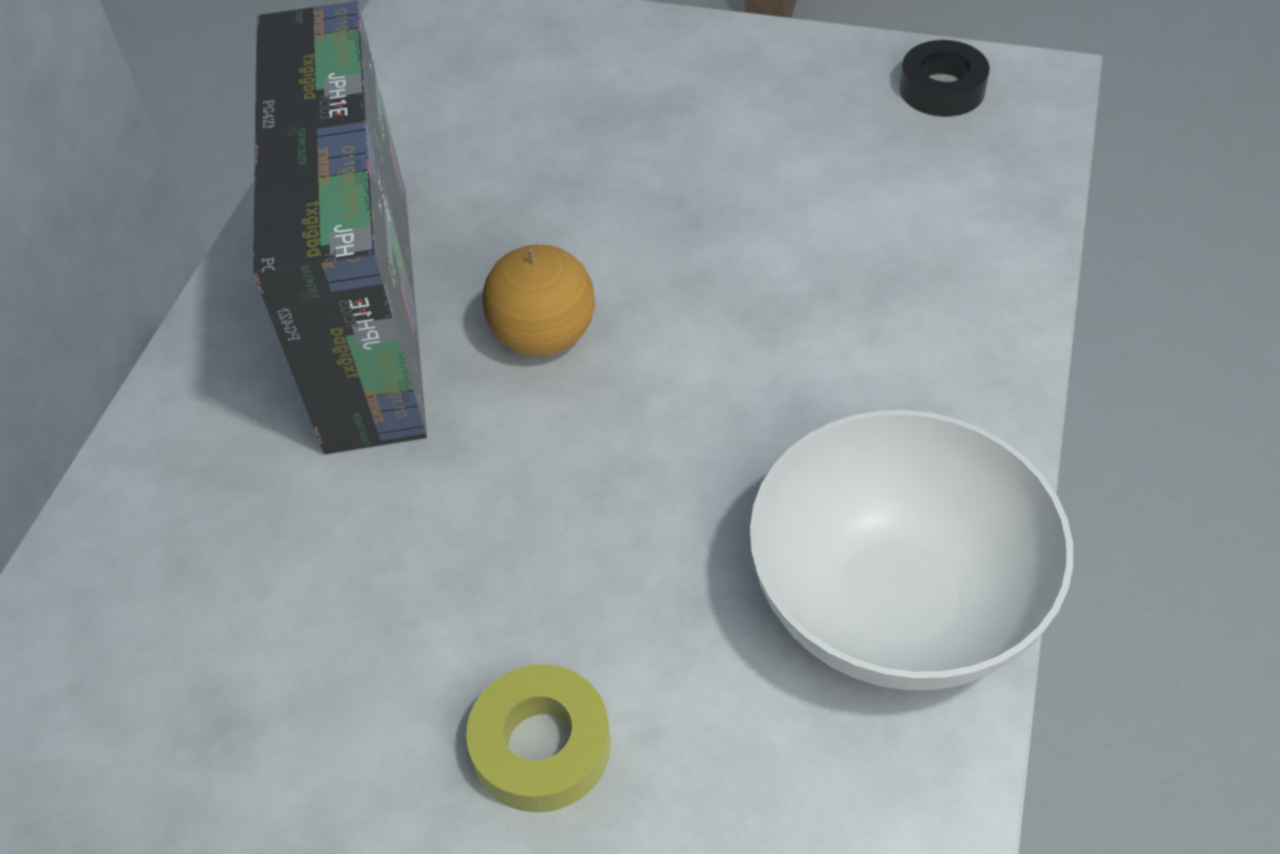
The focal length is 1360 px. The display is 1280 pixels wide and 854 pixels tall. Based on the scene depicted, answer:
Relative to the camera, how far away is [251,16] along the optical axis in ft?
7.163

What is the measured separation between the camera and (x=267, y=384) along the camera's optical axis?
2.582 feet

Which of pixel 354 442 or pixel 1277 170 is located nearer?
pixel 354 442

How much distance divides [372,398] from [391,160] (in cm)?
17.1

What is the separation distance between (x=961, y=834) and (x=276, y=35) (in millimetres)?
545

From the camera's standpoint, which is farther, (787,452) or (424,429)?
(424,429)

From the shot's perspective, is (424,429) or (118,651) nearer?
(118,651)

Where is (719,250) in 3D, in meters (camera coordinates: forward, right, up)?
(0.835, 0.049, 0.108)

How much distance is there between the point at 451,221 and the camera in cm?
86.3

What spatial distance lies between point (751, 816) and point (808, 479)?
6.68 inches

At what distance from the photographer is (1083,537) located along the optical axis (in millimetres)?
1506

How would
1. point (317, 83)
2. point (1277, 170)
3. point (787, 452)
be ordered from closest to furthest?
point (787, 452) < point (317, 83) < point (1277, 170)

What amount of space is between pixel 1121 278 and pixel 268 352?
1.264m

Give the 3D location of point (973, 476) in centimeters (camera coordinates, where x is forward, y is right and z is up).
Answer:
(68.5, 16.8, -2.5)

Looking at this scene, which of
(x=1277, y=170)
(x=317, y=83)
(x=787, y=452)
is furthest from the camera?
(x=1277, y=170)

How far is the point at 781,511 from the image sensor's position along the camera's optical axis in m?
0.676

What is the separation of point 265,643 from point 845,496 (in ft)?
0.992

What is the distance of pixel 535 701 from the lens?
639 millimetres

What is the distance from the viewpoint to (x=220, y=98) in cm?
205.9

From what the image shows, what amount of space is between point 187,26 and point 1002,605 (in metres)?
1.906

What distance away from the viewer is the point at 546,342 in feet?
2.486

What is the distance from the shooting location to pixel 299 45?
2.443ft

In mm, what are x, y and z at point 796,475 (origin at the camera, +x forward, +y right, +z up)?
(680, 78, -24)
